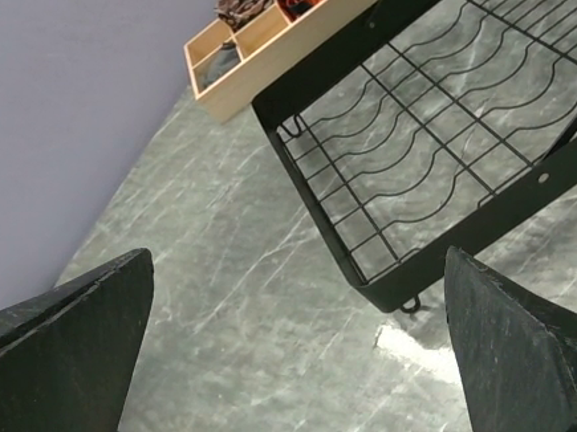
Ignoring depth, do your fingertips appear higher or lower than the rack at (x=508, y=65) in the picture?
Lower

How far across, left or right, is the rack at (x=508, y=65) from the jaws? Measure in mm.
Right by 187 mm

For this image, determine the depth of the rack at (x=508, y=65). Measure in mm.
495 mm

